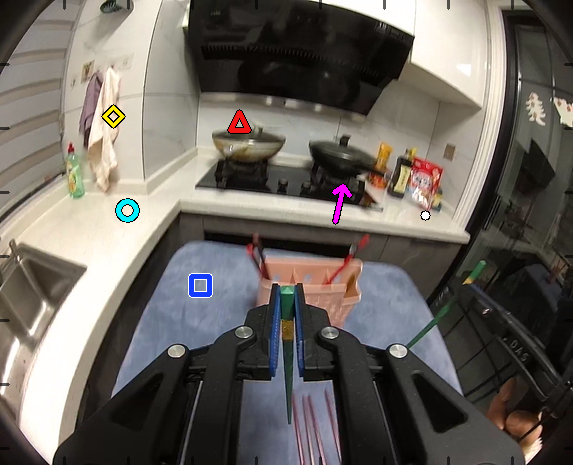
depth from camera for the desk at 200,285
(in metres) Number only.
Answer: 0.463
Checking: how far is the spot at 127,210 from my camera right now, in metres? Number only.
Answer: 0.567
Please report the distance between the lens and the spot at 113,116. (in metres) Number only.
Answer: 0.485
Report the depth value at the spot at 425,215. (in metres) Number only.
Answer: 0.943
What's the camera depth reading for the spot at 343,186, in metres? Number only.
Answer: 0.992
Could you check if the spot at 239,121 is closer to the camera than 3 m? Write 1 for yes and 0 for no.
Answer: 1
